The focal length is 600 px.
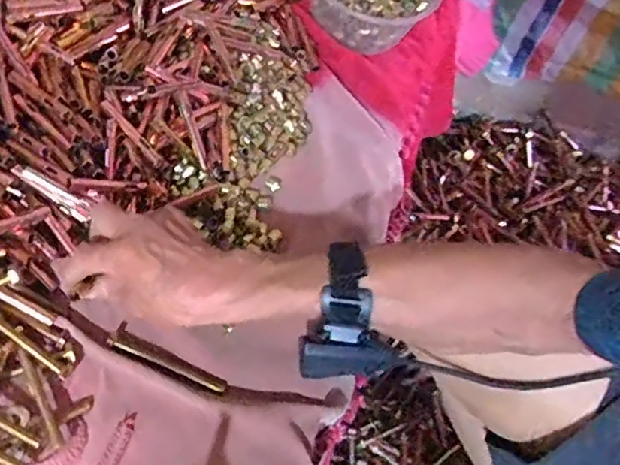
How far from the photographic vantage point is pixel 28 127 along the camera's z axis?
1.758 ft

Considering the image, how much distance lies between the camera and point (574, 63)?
1105 millimetres

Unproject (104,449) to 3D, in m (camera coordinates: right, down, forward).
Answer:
(-0.160, 0.167, 0.455)

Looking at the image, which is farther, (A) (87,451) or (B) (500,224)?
(B) (500,224)

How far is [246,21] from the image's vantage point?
704mm

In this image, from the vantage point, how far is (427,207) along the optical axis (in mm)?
1063

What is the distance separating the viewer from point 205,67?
655mm

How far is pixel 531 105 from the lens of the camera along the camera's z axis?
125.1cm

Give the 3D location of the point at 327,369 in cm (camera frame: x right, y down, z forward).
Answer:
(1.0, 10.4, 47.8)

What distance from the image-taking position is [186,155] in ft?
1.920

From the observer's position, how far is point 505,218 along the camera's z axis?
1.108m

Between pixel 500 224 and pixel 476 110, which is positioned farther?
pixel 476 110

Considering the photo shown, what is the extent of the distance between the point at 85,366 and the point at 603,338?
371 mm

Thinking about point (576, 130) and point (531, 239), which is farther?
point (576, 130)

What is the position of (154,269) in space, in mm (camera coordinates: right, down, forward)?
(-118, 27, 438)

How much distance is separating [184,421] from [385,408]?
1.668 ft

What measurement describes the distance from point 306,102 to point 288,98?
0.020 metres

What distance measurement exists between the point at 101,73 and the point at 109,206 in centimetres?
18.1

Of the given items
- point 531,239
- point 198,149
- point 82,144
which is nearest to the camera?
point 82,144

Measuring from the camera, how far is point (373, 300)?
0.446m

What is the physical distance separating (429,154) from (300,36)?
19.03 inches

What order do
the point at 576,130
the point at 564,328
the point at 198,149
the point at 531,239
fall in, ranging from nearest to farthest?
the point at 564,328 < the point at 198,149 < the point at 531,239 < the point at 576,130

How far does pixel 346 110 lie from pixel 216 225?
0.219 meters
